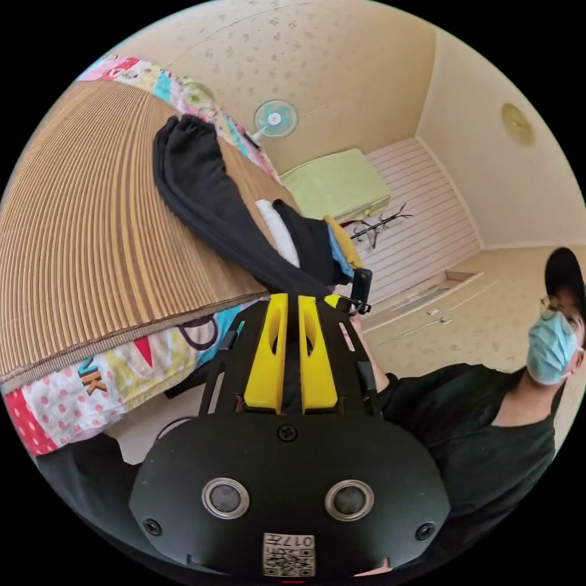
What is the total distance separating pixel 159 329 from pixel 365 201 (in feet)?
6.893

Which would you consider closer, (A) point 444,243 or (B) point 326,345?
(B) point 326,345

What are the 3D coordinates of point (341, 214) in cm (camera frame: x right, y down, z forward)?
(51.1, -93.9, 174.9)

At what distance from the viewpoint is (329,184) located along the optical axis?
170.0cm

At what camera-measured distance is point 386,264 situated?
2.106 metres

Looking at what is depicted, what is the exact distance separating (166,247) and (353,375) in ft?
0.862

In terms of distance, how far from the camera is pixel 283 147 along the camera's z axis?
1336mm

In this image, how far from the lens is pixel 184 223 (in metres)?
0.229

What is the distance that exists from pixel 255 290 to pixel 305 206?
1.794 meters

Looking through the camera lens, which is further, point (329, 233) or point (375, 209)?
point (375, 209)

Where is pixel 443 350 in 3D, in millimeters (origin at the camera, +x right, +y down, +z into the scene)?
(803, 275, 707)

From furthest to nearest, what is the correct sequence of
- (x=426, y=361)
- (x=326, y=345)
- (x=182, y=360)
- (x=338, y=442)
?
(x=426, y=361), (x=182, y=360), (x=326, y=345), (x=338, y=442)

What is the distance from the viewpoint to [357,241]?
2.075m

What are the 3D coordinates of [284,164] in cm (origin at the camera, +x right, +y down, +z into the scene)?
(-12.9, -152.5, 160.9)

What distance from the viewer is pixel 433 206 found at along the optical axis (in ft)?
5.596

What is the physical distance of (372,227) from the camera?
6.250ft

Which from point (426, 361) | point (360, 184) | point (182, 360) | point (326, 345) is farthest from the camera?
point (360, 184)

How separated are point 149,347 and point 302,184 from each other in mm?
2150

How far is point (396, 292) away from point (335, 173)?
1.716 metres

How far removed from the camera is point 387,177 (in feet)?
5.998

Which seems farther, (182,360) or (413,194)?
(413,194)

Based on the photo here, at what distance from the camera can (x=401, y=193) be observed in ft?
5.961

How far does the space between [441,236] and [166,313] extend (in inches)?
110.81
